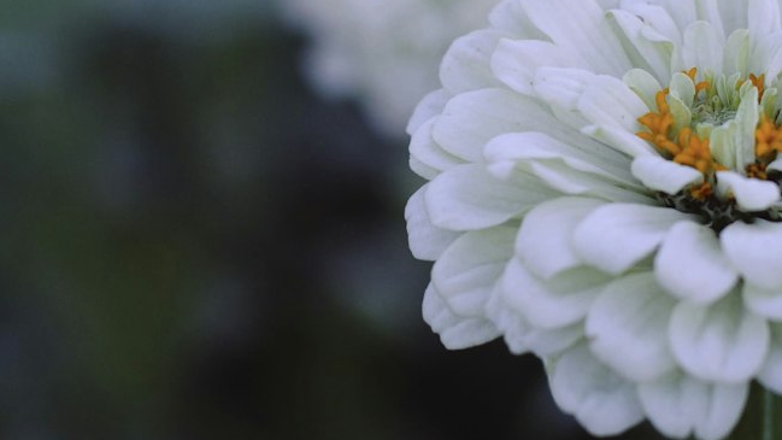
> How far off is the white petal at <480, 197> from whoever took this picture? Use cm.
about 30.7 cm
